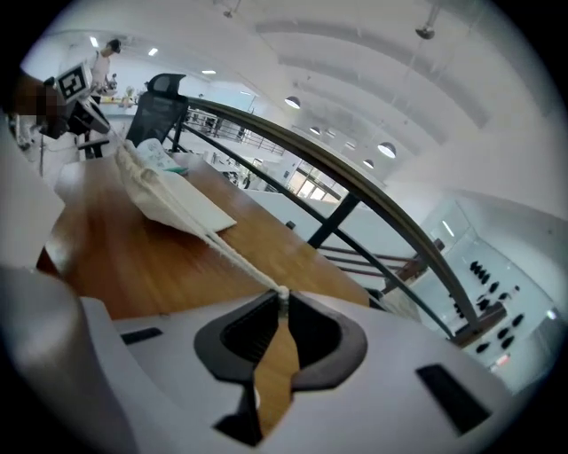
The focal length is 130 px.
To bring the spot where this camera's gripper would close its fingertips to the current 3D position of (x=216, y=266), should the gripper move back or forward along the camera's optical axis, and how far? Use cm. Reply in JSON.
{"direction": "forward", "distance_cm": 12.6}

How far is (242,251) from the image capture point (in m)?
0.294

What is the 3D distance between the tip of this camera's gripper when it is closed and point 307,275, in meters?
0.254

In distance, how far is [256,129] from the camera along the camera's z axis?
0.550m

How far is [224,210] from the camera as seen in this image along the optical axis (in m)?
0.370

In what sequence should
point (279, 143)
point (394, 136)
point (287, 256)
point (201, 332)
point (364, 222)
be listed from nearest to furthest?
point (201, 332), point (287, 256), point (279, 143), point (364, 222), point (394, 136)

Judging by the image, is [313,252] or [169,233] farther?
[313,252]

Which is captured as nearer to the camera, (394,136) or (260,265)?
(260,265)

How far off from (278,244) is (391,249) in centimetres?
219.4

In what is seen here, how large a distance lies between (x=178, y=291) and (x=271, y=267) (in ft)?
0.630

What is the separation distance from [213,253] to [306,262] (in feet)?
0.816

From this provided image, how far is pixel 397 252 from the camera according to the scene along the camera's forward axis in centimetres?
169.3

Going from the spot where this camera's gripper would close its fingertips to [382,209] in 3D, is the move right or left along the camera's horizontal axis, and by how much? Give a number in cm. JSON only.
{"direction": "right", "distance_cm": 37.9}

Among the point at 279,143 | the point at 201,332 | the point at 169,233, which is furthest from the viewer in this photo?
the point at 279,143

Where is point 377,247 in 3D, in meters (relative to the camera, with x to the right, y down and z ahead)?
(1.451, 0.381, 1.798)

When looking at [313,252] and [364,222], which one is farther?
[364,222]

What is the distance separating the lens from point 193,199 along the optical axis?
0.321 m

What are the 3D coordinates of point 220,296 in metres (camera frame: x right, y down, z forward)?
(-0.107, 0.123, 0.195)

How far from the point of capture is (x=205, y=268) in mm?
217

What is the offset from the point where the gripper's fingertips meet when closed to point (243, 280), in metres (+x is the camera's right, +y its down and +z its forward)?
(-0.071, 0.058, 0.134)

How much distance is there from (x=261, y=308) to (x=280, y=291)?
2.4 cm

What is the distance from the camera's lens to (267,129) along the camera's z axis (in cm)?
52.3

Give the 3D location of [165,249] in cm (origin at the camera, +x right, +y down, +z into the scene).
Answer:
(-21.8, 4.8, 19.5)

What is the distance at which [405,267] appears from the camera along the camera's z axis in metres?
1.672

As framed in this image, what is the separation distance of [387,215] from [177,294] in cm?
63.9

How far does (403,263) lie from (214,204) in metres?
2.629

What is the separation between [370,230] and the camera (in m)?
1.788
